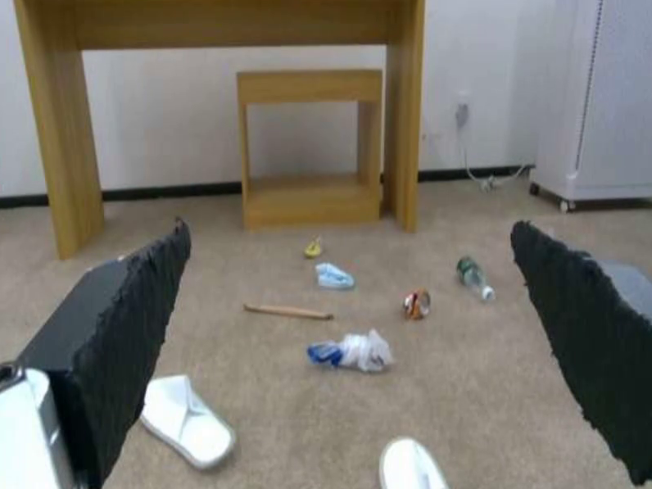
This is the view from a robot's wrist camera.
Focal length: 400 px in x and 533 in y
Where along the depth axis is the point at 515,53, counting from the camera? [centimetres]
214.4 cm.
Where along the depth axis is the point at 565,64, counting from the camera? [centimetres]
173.5 cm.
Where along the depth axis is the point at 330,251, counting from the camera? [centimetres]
145.7 cm.
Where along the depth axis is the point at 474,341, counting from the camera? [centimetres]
100.8 cm.
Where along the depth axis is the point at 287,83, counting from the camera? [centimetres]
155.0 cm.
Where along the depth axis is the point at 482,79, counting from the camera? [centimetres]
215.7 cm.
